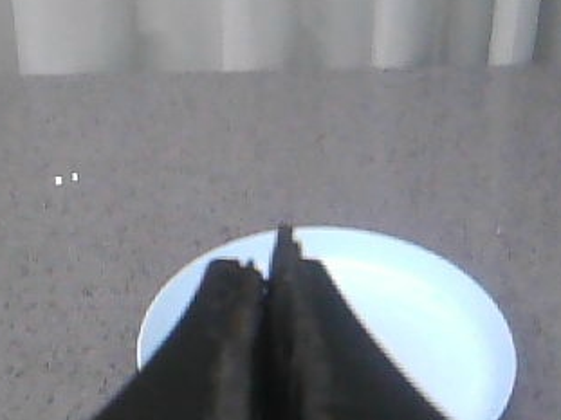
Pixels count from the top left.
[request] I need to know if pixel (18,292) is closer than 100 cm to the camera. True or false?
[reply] true
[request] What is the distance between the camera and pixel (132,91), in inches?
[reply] approx. 29.0 in
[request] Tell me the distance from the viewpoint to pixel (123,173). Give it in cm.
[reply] approx. 62.2 cm
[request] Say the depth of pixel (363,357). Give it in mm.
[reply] approx. 94 mm
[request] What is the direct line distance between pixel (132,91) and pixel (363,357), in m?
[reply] approx. 0.666 m
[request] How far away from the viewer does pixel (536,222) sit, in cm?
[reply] approx. 56.7 cm
